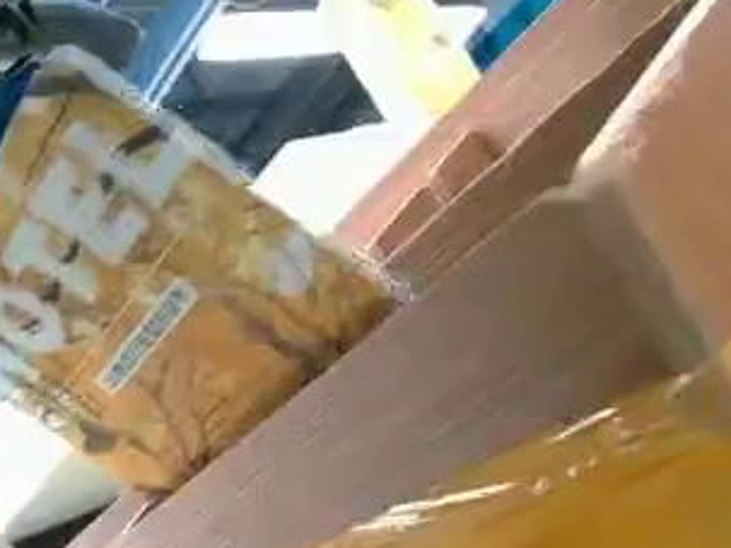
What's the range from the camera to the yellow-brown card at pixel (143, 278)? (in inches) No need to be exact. 4 inches.
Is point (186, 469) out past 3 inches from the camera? Yes.
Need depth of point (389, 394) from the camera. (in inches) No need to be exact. 4 inches.
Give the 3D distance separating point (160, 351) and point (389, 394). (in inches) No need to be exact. 1 inch.
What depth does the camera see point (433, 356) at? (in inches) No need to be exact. 3 inches.
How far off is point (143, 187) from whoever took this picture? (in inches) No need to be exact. 4 inches.
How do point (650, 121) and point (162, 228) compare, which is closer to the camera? Point (650, 121).
